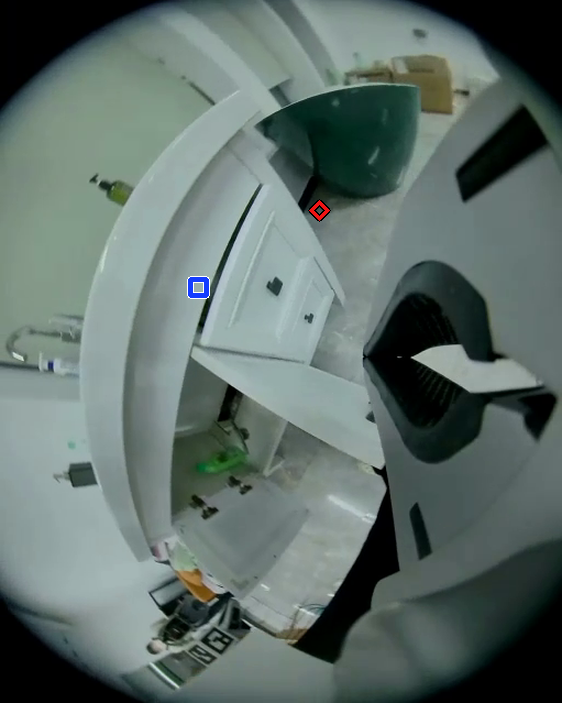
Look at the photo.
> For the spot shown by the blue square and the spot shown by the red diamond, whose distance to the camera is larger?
Farther: the spot shown by the red diamond
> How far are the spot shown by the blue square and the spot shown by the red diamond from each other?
Best guess: 43.8 inches.
